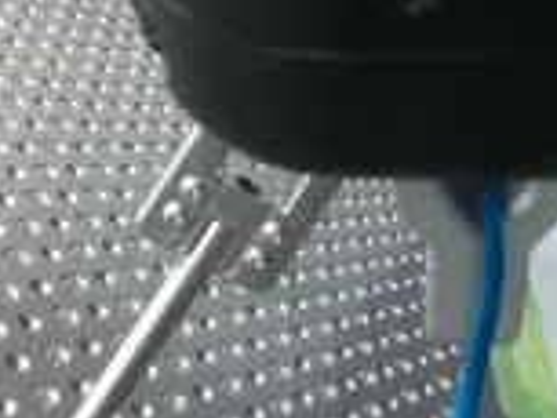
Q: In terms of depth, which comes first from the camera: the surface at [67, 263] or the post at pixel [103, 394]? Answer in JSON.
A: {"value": "post at pixel [103, 394]"}
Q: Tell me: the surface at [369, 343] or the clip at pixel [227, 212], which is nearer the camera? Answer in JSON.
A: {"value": "clip at pixel [227, 212]"}
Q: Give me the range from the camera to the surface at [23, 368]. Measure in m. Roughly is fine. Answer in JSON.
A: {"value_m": 0.34}
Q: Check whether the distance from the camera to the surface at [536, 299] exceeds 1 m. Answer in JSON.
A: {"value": false}
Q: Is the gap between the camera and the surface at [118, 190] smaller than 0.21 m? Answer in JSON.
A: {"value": false}
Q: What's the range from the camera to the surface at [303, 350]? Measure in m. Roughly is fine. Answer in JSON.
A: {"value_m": 0.42}
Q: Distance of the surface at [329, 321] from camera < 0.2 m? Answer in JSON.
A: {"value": false}
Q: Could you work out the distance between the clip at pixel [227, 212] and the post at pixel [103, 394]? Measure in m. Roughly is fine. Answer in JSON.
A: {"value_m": 0.05}
